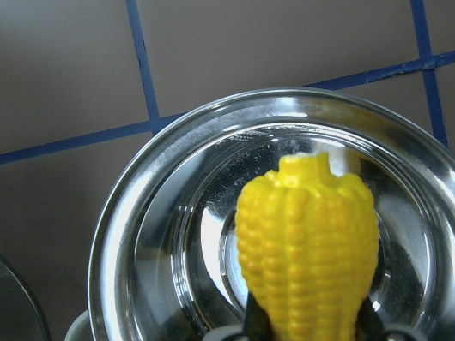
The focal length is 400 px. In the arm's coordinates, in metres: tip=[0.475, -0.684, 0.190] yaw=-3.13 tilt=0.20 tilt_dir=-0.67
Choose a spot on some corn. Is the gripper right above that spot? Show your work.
Corn: pixel (306, 221)
Spot straight below the gripper: (306, 308)
Offset right in the picture ≈ 0.004 m
Offset up in the picture ≈ 0.039 m
Picture right, in the arm's axes = (cos(yaw), sin(yaw)) = (cos(-3.13), sin(-3.13)) = (-1.000, -0.012)
Picture up, in the arm's axes = (-sin(yaw), cos(yaw)) = (0.012, -1.000)
Move = offset right × picture right + offset up × picture up = 0.004 × (-1.000, -0.012) + 0.039 × (0.012, -1.000) = (-0.004, -0.039) m
Target = tip + move = (0.475, -0.684) + (-0.004, -0.039) = (0.471, -0.723) m
Distance to move = √((-0.004)² + (-0.039)²) = 0.039 m
Lined up (within 0.02 m)? 0.039 ≥ 0.02, so no
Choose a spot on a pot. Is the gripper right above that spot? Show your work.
Pot: pixel (449, 275)
Spot straight below the gripper: (306, 308)
Offset right in the picture ≈ 0.076 m
Offset up in the picture ≈ -0.007 m, after correcting for the viewing angle (in raw pixels, the point is above the landing spot)
Picture right, in the arm's axes = (cos(yaw), sin(yaw)) = (cos(-3.13), sin(-3.13)) = (-1.000, -0.012)
Picture up, in the arm's axes = (-sin(yaw), cos(yaw)) = (0.012, -1.000)
Move = offset right × picture right + offset up × picture up = 0.076 × (-1.000, -0.012) + (-0.007) × (0.012, -1.000) = (-0.076, 0.006) m
Target = tip + move = (0.475, -0.684) + (-0.076, 0.006) = (0.399, -0.678) m
Distance to move = √((-0.076)² + 0.006²) = 0.076 m
Lined up (within 0.02 m)? 0.076 ≥ 0.02, so no
